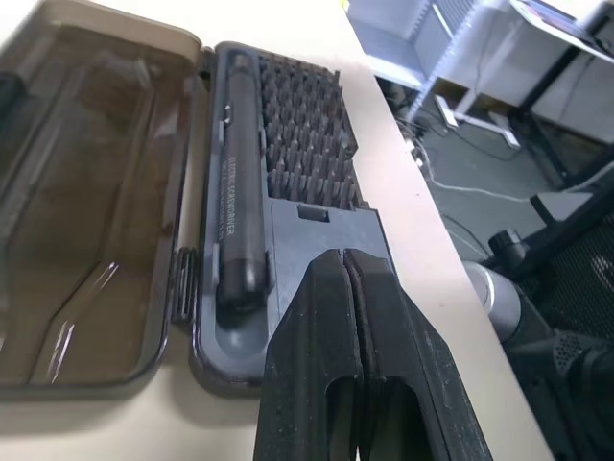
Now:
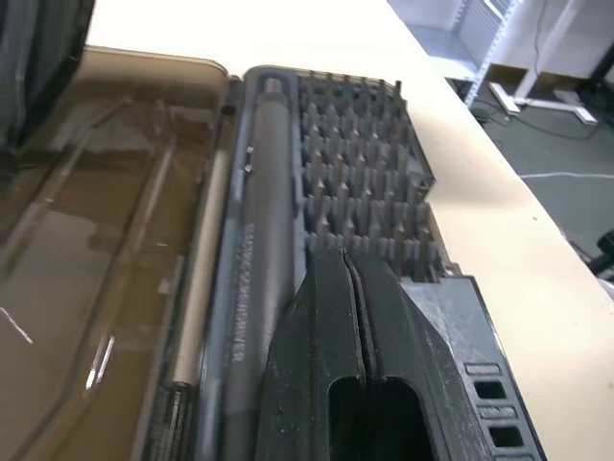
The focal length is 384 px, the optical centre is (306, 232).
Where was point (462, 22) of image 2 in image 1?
[418, 34]
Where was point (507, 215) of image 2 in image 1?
[399, 190]
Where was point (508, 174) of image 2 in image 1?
[409, 161]
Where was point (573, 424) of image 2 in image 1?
hidden
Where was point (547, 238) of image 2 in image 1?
[425, 210]
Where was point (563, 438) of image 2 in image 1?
hidden
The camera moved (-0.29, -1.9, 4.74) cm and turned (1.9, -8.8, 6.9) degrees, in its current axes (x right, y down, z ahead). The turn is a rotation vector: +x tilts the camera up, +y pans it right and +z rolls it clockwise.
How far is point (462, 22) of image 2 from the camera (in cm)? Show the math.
Match in image 1: (418, 34)
Lens distortion: small
Without the rotation = (418, 34) rotated by (-1.9, 8.8, -6.9) degrees = (457, 24)
Disparity in x = 457 − 462 = -5 px, too small to triangulate
Estimated depth ≈ 144.3 cm
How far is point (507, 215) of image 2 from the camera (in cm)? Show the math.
Match in image 1: (399, 190)
Lens distortion: small
Without the rotation = (399, 190) rotated by (-1.9, 8.8, -6.9) degrees = (458, 186)
Disparity in x = 458 − 507 = -49 px
Pixels from centre = 458 − 306 = 152 px
Depth = (focal length × move right − pixels from centre × move ahead) / disparity = (384 × (-0.29) − 152 × 4.74) / (-49) = (-111.36 − 720.48) / (-49) = -831.84 / (-49) = 17.0 cm
